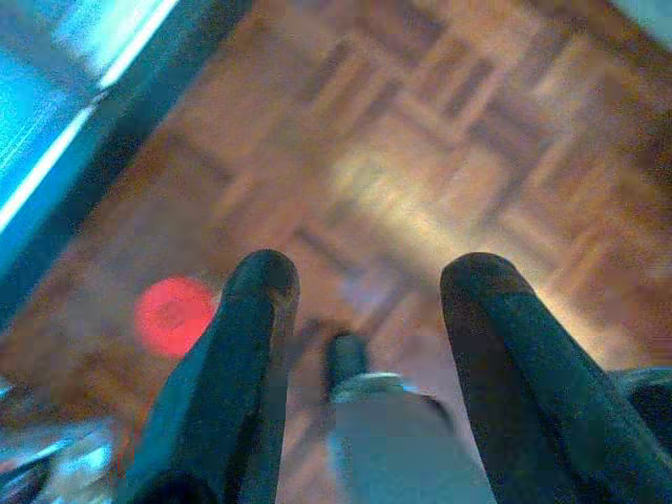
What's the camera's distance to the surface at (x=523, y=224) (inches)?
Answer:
26.1in
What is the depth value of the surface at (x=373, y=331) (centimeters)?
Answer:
63.9cm
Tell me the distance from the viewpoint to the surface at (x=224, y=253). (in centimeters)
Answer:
64.0cm
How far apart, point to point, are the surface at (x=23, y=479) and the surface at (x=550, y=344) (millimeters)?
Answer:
673mm
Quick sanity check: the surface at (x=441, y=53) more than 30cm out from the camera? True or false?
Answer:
True
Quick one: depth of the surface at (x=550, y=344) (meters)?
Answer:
0.065m
